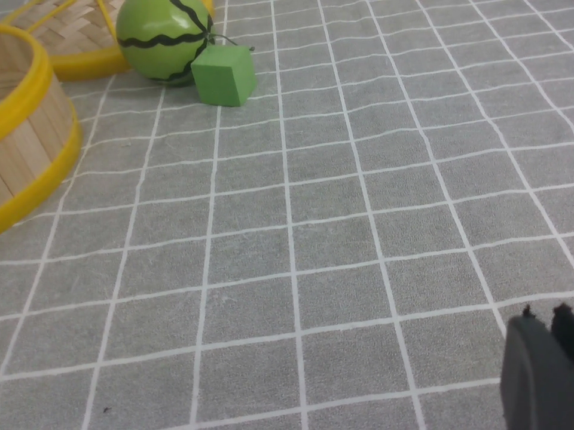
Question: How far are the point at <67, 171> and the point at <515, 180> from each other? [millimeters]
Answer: 302 mm

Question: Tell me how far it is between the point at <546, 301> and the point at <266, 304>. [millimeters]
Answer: 139 mm

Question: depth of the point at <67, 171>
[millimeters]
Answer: 397 mm

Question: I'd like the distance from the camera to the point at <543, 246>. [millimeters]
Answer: 281 mm

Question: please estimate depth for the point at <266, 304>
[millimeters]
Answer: 282 mm

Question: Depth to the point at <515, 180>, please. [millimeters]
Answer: 324 mm

